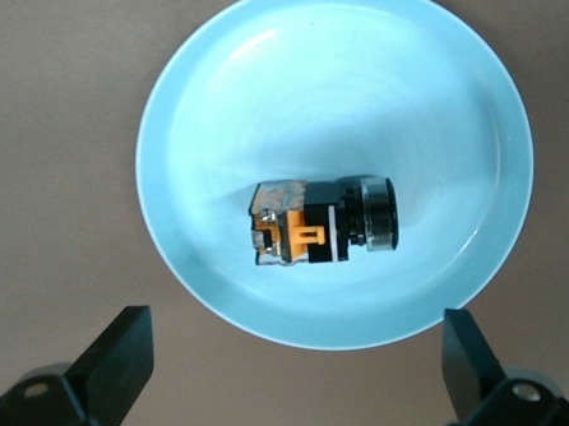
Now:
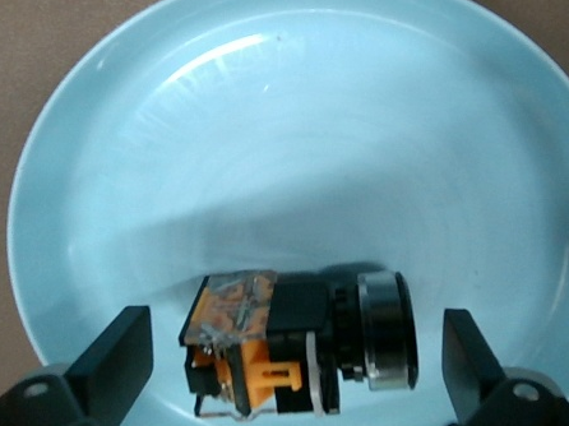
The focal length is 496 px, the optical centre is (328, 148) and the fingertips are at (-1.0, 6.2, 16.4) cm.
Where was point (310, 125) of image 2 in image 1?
[331, 81]
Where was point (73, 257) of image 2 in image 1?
[172, 168]
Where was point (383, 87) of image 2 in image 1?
[379, 57]
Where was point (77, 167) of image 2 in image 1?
[178, 107]
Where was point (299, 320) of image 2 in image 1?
[324, 199]
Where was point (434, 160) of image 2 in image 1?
[412, 106]
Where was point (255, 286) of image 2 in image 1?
[292, 187]
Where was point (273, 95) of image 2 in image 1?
[307, 60]
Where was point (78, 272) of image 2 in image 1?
[174, 178]
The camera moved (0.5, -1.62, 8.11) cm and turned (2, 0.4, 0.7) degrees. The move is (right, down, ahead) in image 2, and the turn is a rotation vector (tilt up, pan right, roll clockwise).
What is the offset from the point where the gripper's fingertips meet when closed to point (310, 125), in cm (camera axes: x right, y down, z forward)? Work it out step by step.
In image 1: (331, 81)
Lens distortion: small
Without the rotation = (331, 81) rotated by (-2, -0.4, -0.7) degrees = (327, 99)
Shift in y = 99 − 125 = -26 px
Pixels from centre = 99 − 148 = -49 px
Depth = (focal length × move down − pixels from centre × move ahead) / shift = (496 × (-1.62) − (-49) × 8.11) / (-26) = (-803.52 − (-397.39)) / (-26) = -406.13 / (-26) = 15.6 cm
Right of the camera = (x − centre x) × depth / focal length = (310 − 328) × 15.6 / 496 = -0.6 cm
Down from the camera = (y − centre y) × depth / focal length = (125 − 148) × 15.6 / 496 = -0.7 cm
Offset = (right, down, depth) − fingertips = (-0.6, -0.7, 15.6) − (-1.0, 6.2, 16.4) = (0.4, -6.9, -0.8) cm
Between the fingers? no
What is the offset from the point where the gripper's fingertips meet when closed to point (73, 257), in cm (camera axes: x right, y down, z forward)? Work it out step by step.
In image 1: (172, 168)
Lens distortion: small
Without the rotation = (172, 168) rotated by (-2, -0.4, -0.7) degrees = (168, 187)
Shift in x = 168 − 73 = 95 px
Pixels from centre = 168 − 328 = -160 px
Depth = (focal length × move right − pixels from centre × move ahead) / shift = (496 × 0.5 − (-160) × 8.11) / 95 = (248 − (-1297.6)) / 95 = 1545.6 / 95 = 16.3 cm
Right of the camera = (x − centre x) × depth / focal length = (73 − 328) × 16.3 / 496 = -8.4 cm
Down from the camera = (y − centre y) × depth / focal length = (257 − 148) × 16.3 / 496 = 3.6 cm
Offset = (right, down, depth) − fingertips = (-8.4, 3.6, 16.3) − (-1.0, 6.2, 16.4) = (-7.4, -2.6, -0.1) cm
Between the fingers? no
